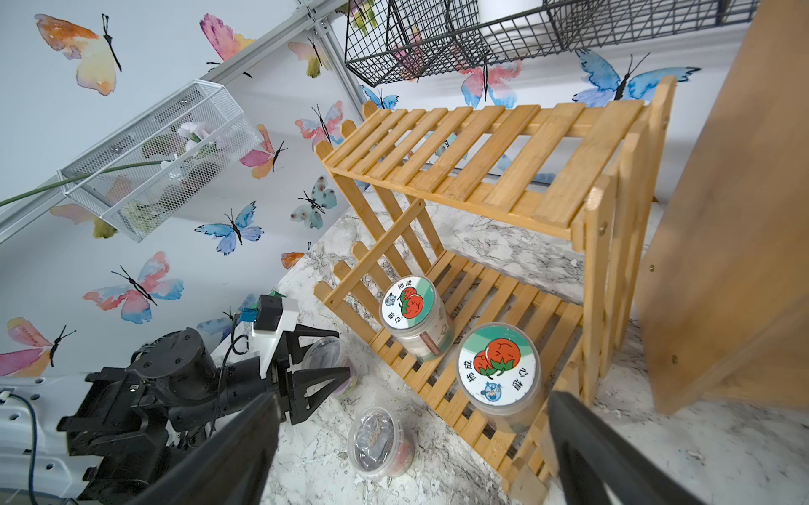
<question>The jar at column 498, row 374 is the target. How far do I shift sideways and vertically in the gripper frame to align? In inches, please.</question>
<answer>In gripper coordinates, pointing the fingers straight at the jar at column 498, row 374 calls for a shift of 3.5 in to the right and 5.4 in down.</answer>
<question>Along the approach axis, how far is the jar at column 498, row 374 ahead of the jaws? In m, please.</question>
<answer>It's 0.136 m.</answer>
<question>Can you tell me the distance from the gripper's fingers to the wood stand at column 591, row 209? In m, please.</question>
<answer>About 0.112 m from the wood stand at column 591, row 209.</answer>
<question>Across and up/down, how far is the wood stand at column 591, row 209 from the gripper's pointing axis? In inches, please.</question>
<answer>It's 3.3 in to the right and 1.8 in up.</answer>
